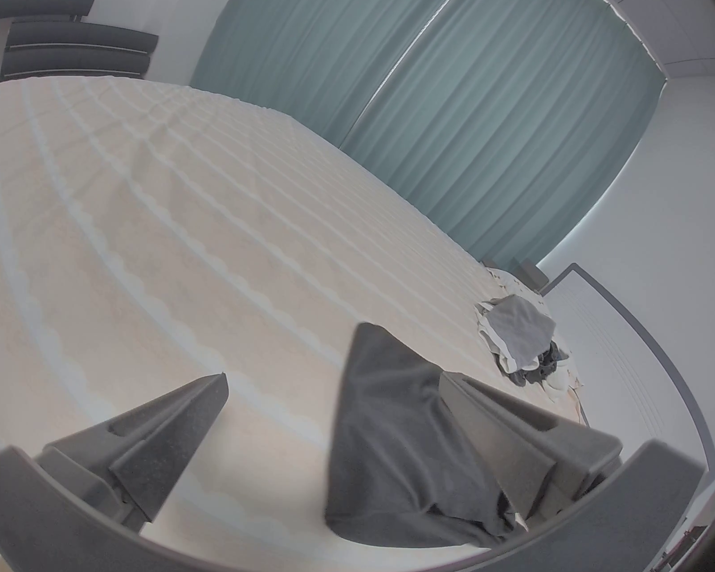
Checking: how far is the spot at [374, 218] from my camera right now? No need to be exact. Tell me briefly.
61 centimeters, roughly.
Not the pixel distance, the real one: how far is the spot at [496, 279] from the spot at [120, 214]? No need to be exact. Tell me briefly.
About 153 centimeters.
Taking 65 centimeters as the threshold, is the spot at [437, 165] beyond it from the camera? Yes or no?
Yes.
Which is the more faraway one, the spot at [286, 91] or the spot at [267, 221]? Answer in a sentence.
The spot at [286, 91] is more distant.
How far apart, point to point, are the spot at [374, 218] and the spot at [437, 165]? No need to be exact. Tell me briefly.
Around 114 centimeters.
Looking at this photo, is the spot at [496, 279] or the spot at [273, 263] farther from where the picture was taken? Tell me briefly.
The spot at [496, 279], by depth.
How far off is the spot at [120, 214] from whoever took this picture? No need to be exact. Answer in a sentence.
I'd say 15 centimeters.
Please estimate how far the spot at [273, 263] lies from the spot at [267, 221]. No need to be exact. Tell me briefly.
~8 centimeters
